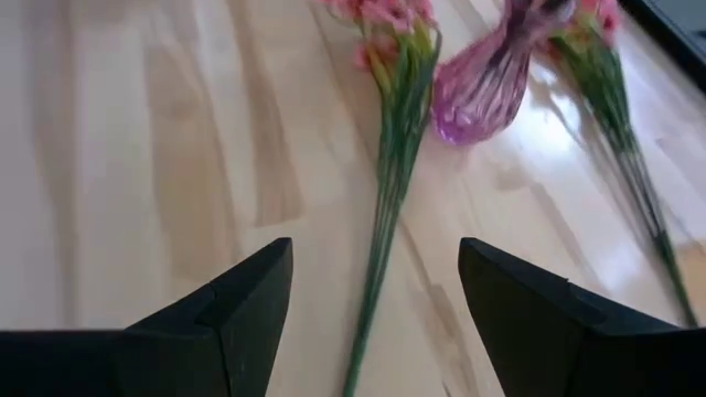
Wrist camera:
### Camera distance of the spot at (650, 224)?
About 0.265 m from the camera.

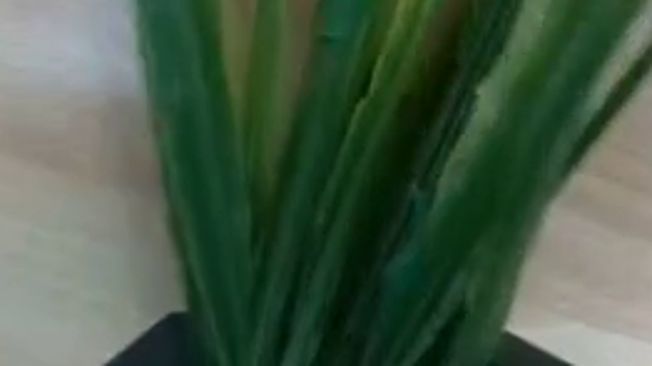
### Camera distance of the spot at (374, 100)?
About 0.093 m from the camera.

